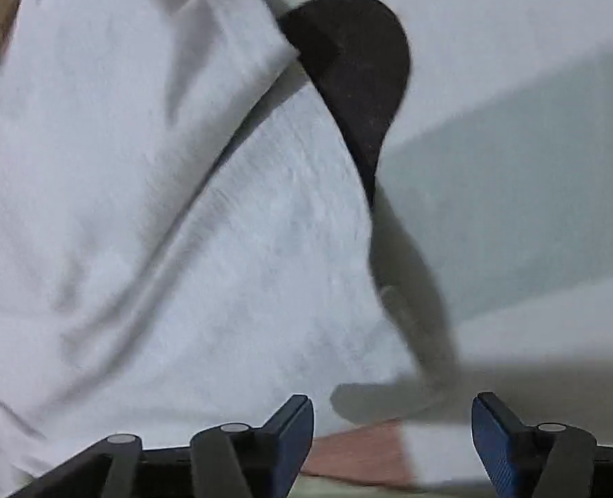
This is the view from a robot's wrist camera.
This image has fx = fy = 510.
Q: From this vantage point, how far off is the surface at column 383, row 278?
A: It's roughly 0.15 m from the lens.
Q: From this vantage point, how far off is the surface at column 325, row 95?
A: It's roughly 0.17 m from the lens.
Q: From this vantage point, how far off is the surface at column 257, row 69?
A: It's roughly 0.18 m from the lens.
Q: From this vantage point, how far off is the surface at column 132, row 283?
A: It's roughly 0.24 m from the lens.
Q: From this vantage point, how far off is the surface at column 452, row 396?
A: It's roughly 0.14 m from the lens.
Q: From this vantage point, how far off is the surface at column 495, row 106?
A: It's roughly 0.13 m from the lens.
